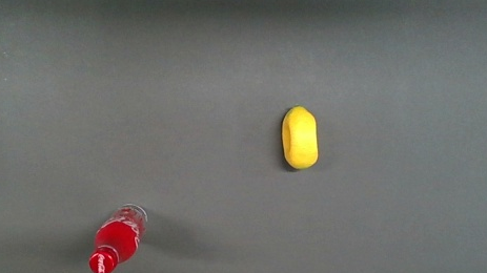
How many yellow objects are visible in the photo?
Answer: There is one yellow object visible.
Longest side of the yellow lemon at [299, 139] — how long?
Answer: 8.9 centimeters.
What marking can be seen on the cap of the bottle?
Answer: The cap bears white lettering.
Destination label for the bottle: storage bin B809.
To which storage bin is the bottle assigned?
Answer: The bottle is assigned to storage bin B809.
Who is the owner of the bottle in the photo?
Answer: The owner of the bottle cannot be determined from the photo.
Checking: how far is the red bottle at [115, 240] from the yellow lemon at [299, 139]?
Answer: ~27.5 centimeters
